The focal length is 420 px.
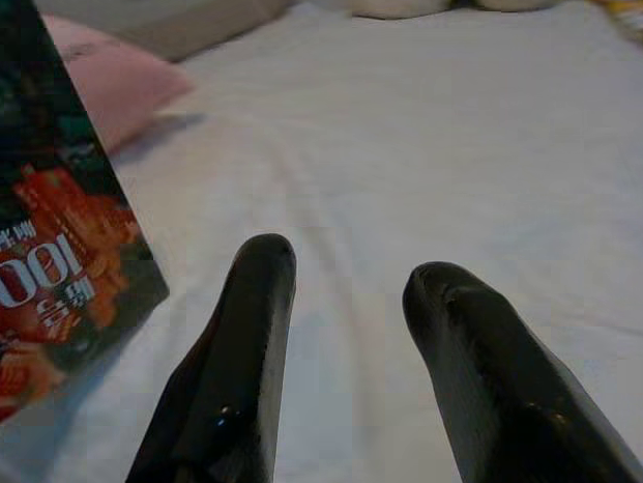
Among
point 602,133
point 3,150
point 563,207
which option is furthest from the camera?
point 602,133

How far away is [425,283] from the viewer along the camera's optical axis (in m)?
0.093

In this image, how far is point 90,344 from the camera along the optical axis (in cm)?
23.5

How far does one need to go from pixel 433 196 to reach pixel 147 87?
0.343 m

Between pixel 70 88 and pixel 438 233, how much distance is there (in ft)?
0.860

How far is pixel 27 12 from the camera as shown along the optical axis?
0.202 meters

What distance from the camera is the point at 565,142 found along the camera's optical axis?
1.463ft

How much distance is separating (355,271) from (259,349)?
236mm

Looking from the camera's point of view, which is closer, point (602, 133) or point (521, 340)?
point (521, 340)

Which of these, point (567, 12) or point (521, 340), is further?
point (567, 12)

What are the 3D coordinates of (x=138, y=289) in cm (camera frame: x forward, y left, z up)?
(26.2, 11.6, -3.0)

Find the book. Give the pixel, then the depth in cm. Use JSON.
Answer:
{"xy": [51, 254], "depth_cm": 21.3}

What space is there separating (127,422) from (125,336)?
0.055 meters

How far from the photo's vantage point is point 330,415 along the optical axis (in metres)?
0.221

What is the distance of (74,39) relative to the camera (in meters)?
0.409

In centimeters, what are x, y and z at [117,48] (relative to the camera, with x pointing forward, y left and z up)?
(44.2, 21.9, 20.7)

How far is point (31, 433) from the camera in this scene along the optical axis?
23.1 centimetres

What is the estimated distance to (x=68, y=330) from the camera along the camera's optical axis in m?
0.223
